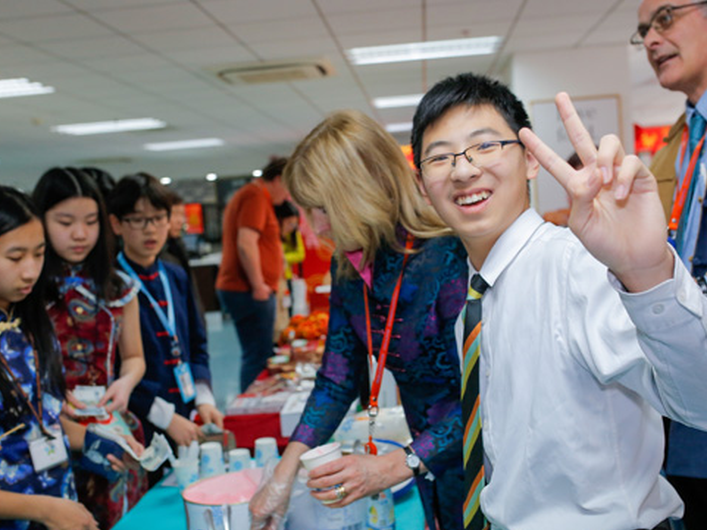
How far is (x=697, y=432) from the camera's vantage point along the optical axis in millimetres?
1393

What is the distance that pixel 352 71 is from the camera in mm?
7029

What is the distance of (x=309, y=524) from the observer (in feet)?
4.50

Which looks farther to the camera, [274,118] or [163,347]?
[274,118]

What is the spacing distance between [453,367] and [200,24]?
4457 mm

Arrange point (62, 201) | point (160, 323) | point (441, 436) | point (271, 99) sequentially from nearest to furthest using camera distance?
point (441, 436) < point (62, 201) < point (160, 323) < point (271, 99)

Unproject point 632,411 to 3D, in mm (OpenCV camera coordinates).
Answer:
(419, 221, 932)

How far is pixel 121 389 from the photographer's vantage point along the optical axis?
2.11 metres

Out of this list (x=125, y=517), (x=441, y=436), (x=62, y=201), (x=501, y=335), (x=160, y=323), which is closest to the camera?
(x=501, y=335)

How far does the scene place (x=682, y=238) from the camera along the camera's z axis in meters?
1.51

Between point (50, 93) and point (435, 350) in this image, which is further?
point (50, 93)

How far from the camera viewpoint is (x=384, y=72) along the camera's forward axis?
7.19 meters

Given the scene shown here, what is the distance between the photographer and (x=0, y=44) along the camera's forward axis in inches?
208

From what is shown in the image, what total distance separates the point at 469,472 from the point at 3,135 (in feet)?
34.3

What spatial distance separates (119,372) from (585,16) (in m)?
5.02

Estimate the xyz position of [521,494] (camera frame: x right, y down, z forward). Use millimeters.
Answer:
(261, 357, 970)

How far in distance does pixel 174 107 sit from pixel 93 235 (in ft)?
21.9

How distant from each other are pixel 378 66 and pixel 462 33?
1294mm

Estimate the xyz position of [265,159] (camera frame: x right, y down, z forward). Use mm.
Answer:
(-2091, -2514, 15058)

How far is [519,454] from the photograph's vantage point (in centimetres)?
97

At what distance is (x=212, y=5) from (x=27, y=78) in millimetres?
2889

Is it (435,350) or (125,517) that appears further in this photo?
(125,517)

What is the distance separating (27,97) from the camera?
726cm
